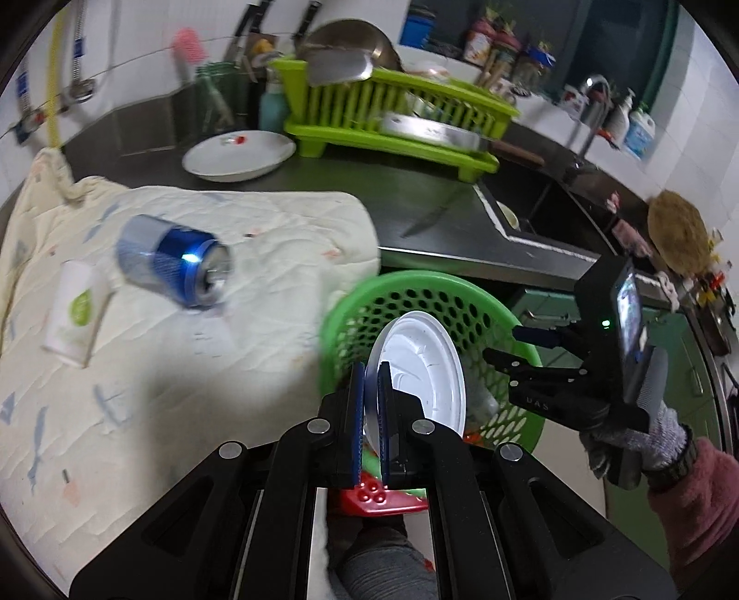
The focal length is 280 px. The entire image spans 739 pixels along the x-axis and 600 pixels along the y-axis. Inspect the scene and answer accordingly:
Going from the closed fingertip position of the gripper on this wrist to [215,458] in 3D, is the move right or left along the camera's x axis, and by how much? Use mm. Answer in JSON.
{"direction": "left", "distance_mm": 42}

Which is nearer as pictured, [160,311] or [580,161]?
[160,311]

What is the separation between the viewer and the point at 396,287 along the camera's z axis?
1.162 ft

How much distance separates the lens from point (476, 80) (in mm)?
562

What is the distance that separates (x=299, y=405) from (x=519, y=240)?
1.342 ft

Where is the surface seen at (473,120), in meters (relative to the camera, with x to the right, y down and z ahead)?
(0.174, -0.302, 0.395)

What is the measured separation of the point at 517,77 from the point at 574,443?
1.472m

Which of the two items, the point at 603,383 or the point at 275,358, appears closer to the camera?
the point at 603,383

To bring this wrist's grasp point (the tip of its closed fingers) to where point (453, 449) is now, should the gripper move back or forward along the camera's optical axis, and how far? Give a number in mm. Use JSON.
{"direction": "back", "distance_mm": 63}

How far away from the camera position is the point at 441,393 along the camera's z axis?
18.5cm

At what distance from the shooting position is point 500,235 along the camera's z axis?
414 millimetres

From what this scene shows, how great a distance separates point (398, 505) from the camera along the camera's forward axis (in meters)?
0.386

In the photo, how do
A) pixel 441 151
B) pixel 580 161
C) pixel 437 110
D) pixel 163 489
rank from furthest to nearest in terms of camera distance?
pixel 580 161 > pixel 441 151 > pixel 437 110 > pixel 163 489

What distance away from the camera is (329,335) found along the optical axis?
11.07 inches

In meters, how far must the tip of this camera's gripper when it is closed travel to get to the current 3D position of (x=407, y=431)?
0.054

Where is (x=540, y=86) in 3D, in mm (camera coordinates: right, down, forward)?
(510, -640, 568)

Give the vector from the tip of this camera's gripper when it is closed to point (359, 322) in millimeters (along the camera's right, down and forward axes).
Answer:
(-15, -4, 225)

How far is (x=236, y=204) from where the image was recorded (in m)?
0.317

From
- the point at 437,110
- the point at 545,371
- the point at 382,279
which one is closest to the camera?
the point at 545,371

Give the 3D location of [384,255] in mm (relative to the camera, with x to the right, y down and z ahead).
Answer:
(16, -51, 345)

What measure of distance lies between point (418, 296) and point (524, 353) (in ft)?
0.531

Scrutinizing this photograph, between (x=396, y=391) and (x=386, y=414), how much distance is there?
13mm

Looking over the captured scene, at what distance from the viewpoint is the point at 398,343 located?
0.163 m

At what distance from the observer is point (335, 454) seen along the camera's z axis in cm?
7.1

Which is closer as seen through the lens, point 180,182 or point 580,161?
point 180,182

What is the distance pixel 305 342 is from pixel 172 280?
124mm

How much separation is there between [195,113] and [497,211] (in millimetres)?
659
